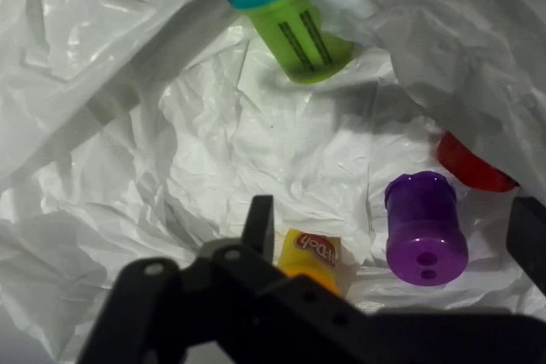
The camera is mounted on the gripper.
Q1. How wide is the purple jar where the fingers would close on it? Report lengths in cm.
A1. 4.1 centimeters.

Q2. How far does the green tub lie from the point of view of this shot? Report lengths in cm.
A2. 19.7 centimeters.

Q3. Give the depth of the purple jar relative to the camera. Report lengths in cm.
A3. 24.4 centimeters.

